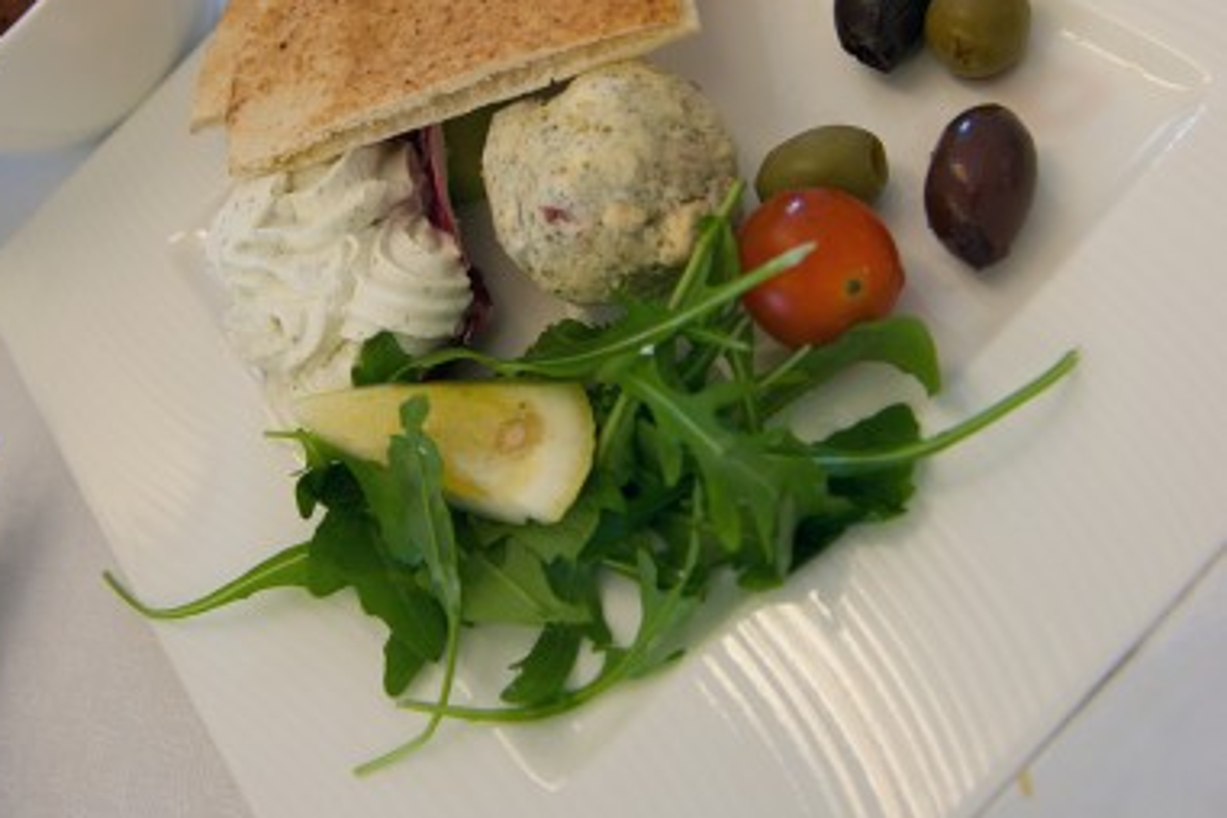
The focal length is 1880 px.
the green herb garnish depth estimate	0.309 m
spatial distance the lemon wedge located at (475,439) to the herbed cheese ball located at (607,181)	0.049 m
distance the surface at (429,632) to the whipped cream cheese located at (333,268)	0.070 m
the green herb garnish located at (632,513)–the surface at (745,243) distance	0.050 m
